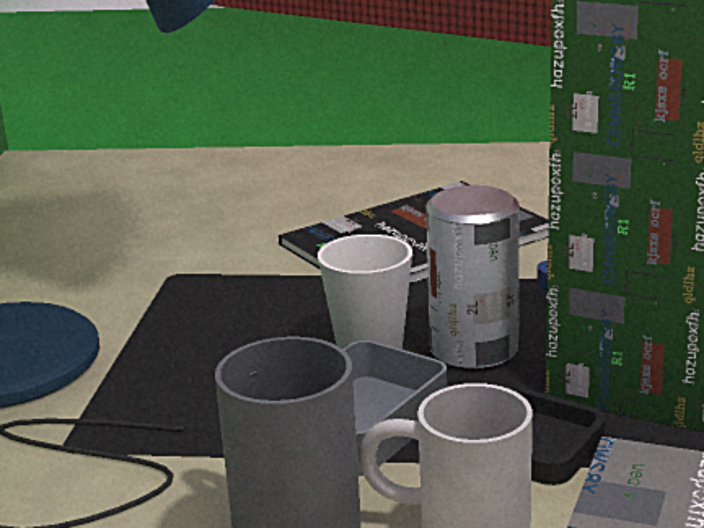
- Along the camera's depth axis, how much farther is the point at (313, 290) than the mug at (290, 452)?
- 37 cm
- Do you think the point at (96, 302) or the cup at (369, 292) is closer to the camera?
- The cup at (369, 292)
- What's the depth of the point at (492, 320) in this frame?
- 92 cm
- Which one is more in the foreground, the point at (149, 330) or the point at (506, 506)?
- The point at (506, 506)
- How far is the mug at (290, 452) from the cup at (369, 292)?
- 23 cm
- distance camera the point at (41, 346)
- 98 cm
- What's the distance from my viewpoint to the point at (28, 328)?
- 101 cm
